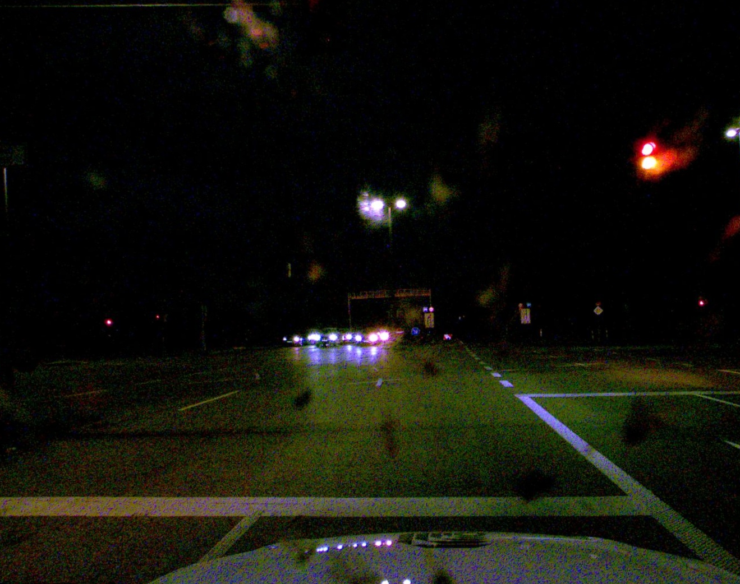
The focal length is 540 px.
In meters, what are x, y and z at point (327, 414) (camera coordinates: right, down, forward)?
(-0.73, 2.19, 9.86)

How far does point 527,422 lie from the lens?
8.27 meters

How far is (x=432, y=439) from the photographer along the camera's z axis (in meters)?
7.21

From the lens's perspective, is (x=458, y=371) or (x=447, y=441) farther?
(x=458, y=371)

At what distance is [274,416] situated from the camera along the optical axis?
987cm

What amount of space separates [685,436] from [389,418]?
4527 mm

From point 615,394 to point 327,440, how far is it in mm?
6999

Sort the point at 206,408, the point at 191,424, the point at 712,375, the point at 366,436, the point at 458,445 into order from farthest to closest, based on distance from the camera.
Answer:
the point at 712,375
the point at 206,408
the point at 191,424
the point at 366,436
the point at 458,445

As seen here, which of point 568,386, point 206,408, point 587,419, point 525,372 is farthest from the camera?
point 525,372

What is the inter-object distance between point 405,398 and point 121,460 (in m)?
6.22

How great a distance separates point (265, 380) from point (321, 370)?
12.1 ft

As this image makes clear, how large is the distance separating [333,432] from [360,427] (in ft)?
1.68

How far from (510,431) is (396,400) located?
4.04m

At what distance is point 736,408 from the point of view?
8.78m

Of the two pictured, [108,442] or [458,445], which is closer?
[458,445]

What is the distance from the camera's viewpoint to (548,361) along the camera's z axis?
2283cm

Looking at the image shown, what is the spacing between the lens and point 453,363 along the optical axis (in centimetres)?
2312

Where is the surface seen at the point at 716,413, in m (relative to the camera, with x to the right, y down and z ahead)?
(5.77, 1.99, 8.35)

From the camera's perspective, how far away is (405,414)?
31.2 feet

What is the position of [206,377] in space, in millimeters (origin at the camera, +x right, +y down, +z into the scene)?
(-5581, 2948, 19499)

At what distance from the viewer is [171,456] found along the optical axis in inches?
271

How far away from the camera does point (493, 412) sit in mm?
9378

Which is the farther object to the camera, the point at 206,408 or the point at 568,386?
the point at 568,386
